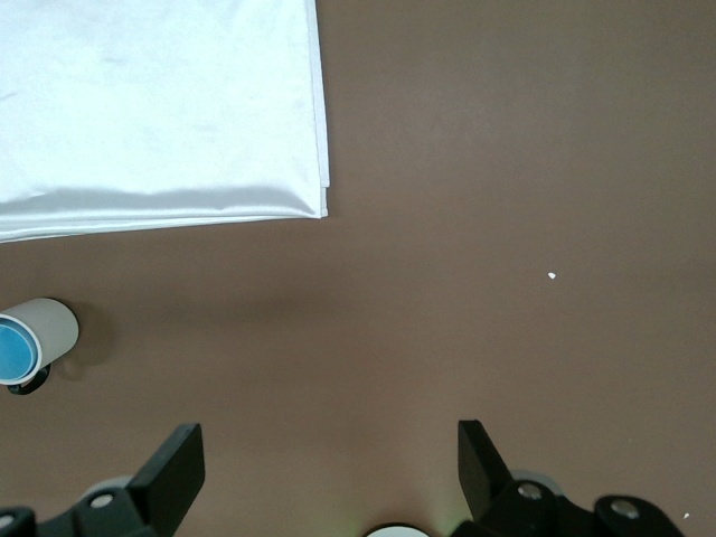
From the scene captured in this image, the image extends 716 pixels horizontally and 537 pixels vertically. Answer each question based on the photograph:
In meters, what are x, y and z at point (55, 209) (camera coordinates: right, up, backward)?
(-0.407, 0.081, -0.572)

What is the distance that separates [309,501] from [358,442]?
0.134 m

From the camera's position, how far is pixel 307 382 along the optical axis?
63.6cm

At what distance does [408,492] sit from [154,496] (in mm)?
648

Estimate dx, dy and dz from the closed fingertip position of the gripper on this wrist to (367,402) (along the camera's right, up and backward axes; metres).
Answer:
(0.021, -0.136, -0.479)

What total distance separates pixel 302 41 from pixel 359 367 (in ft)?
1.439

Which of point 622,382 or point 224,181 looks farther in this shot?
point 622,382

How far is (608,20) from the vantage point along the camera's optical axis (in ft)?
1.712

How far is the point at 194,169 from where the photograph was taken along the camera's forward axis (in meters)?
0.562

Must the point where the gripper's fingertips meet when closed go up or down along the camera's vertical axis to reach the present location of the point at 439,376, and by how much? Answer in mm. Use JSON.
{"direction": "down", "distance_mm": 95}

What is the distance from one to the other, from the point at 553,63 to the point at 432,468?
1.951ft

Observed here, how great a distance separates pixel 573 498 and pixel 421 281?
1.434ft

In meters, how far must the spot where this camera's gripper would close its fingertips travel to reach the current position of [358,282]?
0.439

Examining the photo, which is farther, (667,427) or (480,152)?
(667,427)

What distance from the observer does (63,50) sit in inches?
21.05

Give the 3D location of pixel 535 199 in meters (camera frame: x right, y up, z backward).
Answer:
(0.232, 0.094, -0.573)

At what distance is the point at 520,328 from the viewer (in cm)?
61.4

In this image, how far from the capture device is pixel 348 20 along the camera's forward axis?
52.5 centimetres

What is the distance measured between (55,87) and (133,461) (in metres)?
0.546

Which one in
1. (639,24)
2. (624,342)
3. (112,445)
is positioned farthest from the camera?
(112,445)

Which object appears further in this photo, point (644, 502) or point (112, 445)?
point (112, 445)

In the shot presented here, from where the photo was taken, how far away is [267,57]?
1.747ft

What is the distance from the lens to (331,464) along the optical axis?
0.668 m

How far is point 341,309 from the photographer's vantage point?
60.9 cm

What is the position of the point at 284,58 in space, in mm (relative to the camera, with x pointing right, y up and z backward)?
(-94, 261, -532)

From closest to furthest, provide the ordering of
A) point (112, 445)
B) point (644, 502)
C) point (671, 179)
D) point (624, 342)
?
point (644, 502) < point (671, 179) < point (624, 342) < point (112, 445)

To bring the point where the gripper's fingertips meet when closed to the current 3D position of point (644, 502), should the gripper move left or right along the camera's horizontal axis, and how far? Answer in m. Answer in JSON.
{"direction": "right", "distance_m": 0.075}
